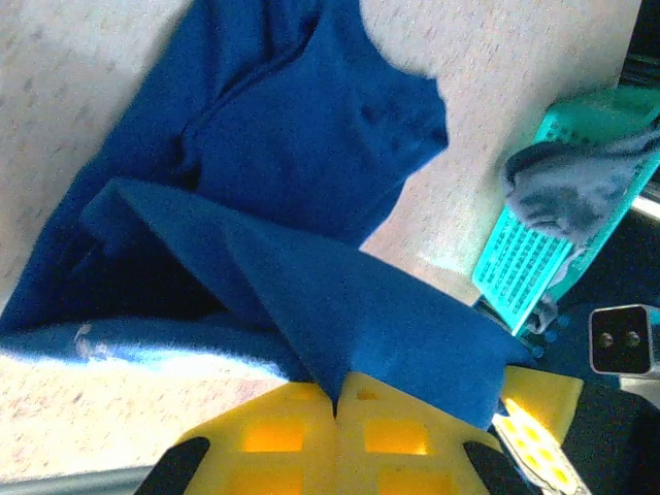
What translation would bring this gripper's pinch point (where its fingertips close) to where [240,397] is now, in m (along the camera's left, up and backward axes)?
(0.083, -0.103, -0.272)

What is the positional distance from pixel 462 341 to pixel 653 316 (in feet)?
0.470

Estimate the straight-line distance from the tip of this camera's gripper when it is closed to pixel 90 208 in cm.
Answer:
13.1

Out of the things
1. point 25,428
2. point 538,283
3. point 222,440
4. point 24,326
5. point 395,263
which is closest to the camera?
point 222,440

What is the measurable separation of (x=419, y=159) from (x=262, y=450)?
0.277 m

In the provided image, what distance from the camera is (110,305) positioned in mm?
186

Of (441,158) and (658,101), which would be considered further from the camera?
(658,101)

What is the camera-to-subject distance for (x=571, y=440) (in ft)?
0.615

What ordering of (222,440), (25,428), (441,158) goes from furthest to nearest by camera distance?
(441,158)
(25,428)
(222,440)

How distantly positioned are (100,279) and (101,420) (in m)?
0.138

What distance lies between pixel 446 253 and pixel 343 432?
1.522 feet

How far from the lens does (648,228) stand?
2.379ft

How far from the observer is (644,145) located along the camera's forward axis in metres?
0.365

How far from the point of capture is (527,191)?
1.371 ft

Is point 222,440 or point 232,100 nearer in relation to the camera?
point 222,440

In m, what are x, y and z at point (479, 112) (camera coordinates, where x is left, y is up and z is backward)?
(-0.136, 0.122, -0.364)

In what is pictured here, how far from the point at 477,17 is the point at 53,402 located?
374 mm

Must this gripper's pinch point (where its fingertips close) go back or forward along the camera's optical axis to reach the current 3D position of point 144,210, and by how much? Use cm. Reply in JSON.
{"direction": "forward", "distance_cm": 5.7}

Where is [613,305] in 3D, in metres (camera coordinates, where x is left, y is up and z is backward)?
(-0.502, -0.104, -0.704)

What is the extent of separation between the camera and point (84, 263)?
174 mm

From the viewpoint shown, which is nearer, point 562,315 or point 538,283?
point 538,283

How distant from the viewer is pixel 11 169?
15.3 centimetres

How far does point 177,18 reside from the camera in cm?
16.1

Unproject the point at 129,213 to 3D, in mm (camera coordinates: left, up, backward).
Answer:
(83, 14, -166)

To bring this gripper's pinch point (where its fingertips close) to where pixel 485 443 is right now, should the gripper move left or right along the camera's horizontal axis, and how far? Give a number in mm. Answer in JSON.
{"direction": "right", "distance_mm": 23}

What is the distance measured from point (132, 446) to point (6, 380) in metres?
0.129

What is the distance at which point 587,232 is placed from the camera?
1.376 ft
